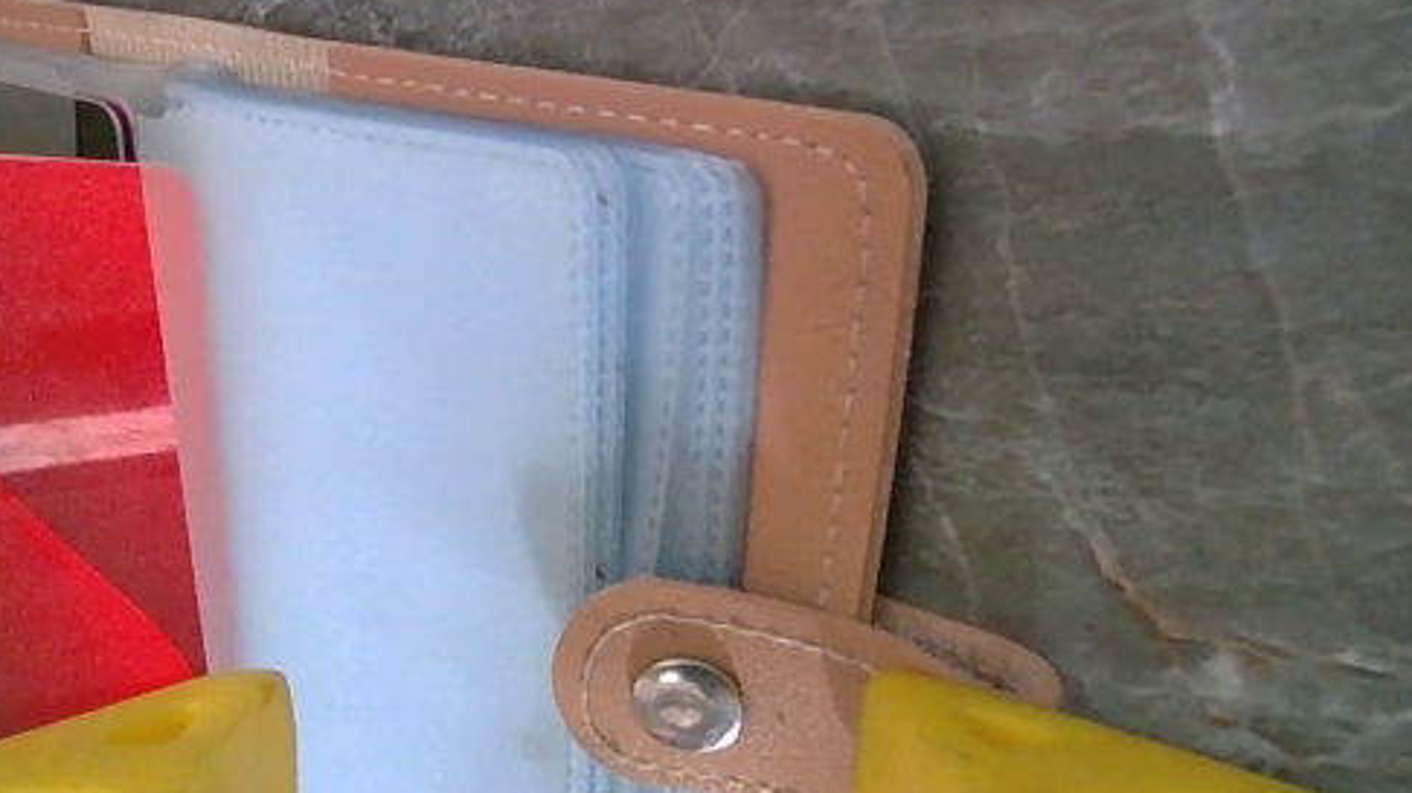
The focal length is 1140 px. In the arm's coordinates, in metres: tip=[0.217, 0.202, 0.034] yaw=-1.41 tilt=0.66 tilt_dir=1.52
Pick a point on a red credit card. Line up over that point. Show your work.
Red credit card: pixel (13, 367)
Going straight down, the gripper lands at: (643, 669)
Error right in the picture: about -0.071 m
Error up in the picture: about 0.016 m
Picture right, in the arm's axes = (cos(yaw), sin(yaw)) = (cos(-1.41), sin(-1.41)) = (0.160, -0.987)
Picture up, in the arm's axes = (-sin(yaw), cos(yaw)) = (0.987, 0.160)
Move = error right * picture right + error up * picture up = -0.071 * (0.160, -0.987) + 0.016 * (0.987, 0.160) = (0.004, 0.073) m
Goal = tip + move = (0.217, 0.202) + (0.004, 0.073) = (0.221, 0.275) m
Distance to move = sqrt(0.004^2 + 0.073^2) = 0.073 m
Lined up to begin with (within 0.02 m)? 0.073 >= 0.02, so no
